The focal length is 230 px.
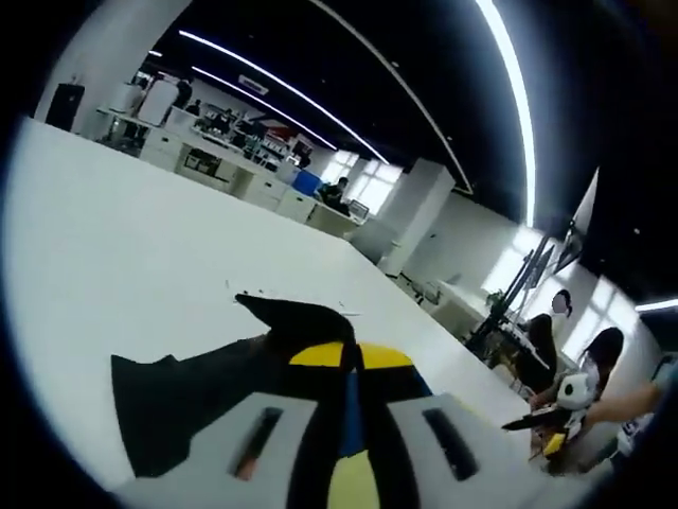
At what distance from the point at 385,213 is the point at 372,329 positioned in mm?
4210

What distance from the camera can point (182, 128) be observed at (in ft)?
4.149

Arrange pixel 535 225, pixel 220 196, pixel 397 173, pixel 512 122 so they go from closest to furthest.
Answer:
1. pixel 220 196
2. pixel 512 122
3. pixel 535 225
4. pixel 397 173

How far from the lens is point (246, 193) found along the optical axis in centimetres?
191.1

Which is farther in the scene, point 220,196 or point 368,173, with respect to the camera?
point 368,173

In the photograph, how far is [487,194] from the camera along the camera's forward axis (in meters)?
4.206

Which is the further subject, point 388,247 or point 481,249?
point 481,249

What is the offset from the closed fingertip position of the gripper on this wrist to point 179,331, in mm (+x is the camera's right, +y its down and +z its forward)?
(-187, 41, 58)

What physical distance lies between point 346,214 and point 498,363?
245.2 centimetres

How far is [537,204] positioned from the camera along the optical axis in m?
2.929

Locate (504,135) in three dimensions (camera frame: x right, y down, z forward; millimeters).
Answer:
(2179, -1597, 2269)

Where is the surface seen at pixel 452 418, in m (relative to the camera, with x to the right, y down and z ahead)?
(0.031, 0.051, 0.047)

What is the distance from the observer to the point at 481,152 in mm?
3019

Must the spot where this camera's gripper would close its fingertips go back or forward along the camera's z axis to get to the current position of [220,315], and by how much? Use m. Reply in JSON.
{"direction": "forward", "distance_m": 0.127}

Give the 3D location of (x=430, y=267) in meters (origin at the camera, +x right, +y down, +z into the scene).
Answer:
(1.843, 0.425, 4.849)

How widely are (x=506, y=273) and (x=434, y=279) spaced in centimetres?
165.8

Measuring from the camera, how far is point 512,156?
2547mm

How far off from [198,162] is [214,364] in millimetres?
4431

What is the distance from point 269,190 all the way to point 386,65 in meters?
2.061

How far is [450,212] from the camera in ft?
16.130

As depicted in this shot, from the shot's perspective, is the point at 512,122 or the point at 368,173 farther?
the point at 368,173

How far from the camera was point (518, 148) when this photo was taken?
2.301m

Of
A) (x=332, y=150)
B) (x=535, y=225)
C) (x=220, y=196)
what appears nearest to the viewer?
(x=220, y=196)

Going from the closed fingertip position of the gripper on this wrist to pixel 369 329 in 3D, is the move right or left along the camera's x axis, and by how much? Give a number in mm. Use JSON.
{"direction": "right", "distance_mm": 44}

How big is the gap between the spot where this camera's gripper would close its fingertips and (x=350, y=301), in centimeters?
41.8

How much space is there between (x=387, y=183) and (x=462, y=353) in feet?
18.036

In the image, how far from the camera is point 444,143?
3166 mm
